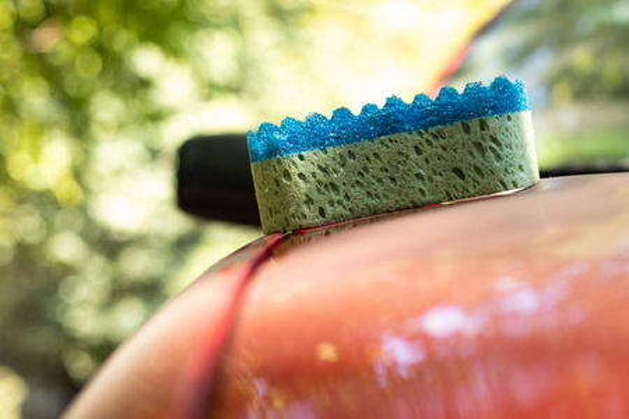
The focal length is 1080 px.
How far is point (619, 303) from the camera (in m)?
0.767
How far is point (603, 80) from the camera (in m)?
1.703
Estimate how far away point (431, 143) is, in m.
1.126
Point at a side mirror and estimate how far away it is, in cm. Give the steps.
Pixel: (217, 179)
Opposite edges: (197, 137), (238, 222)
Span in pixels = sqrt((238 - 197)^2 + (222 - 137)^2) = 94 px
Real span: about 15.0 cm
Distance = focal length * real span / span in pixels = 1080 * 15.0 / 94 = 172.3 cm
